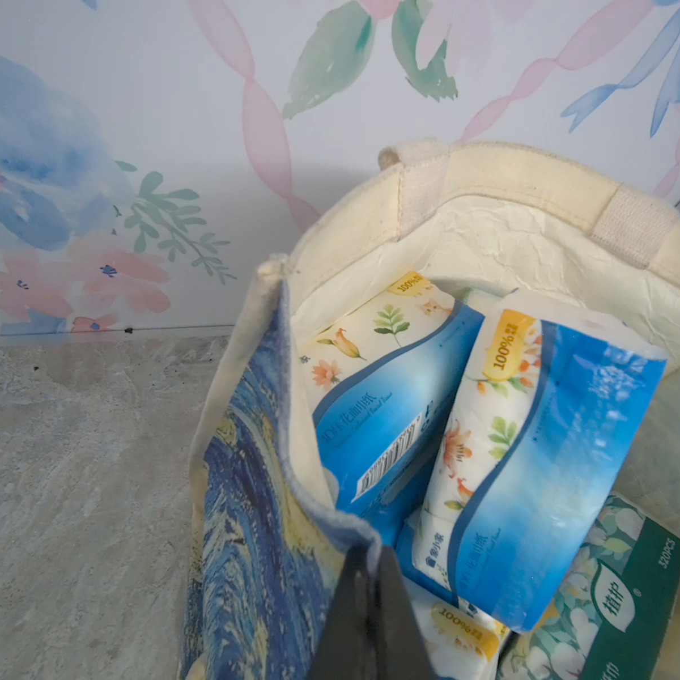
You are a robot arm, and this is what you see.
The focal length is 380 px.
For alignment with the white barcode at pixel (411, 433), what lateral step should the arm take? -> Right by 2 cm
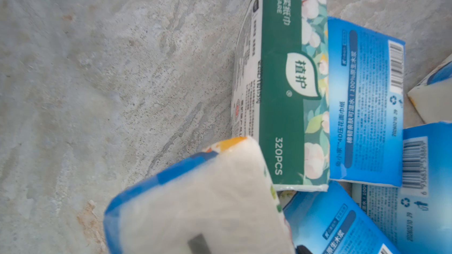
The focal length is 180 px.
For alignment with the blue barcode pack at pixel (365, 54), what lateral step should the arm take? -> Right by 12 cm
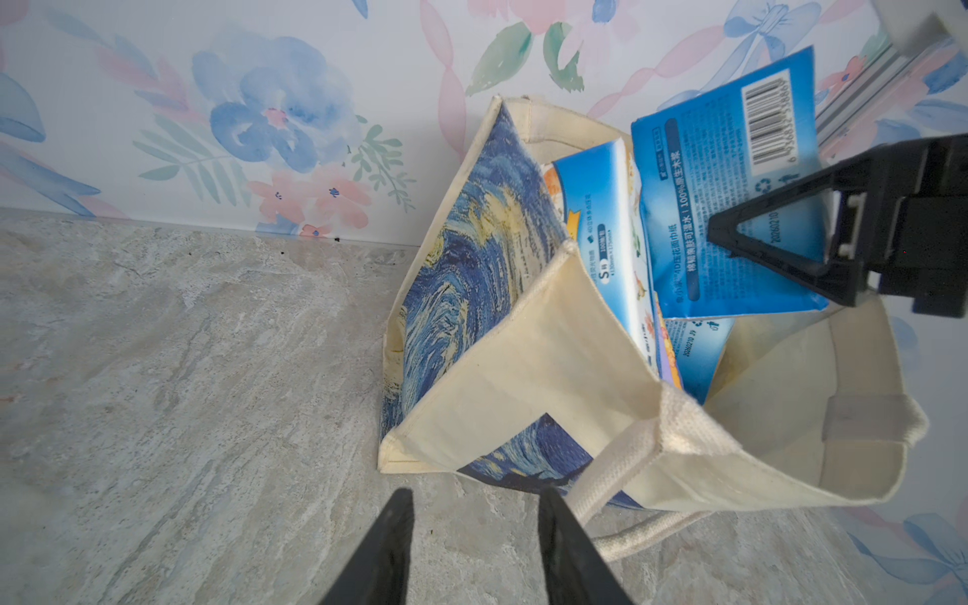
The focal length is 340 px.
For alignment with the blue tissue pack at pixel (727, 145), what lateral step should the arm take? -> Right by 15 cm
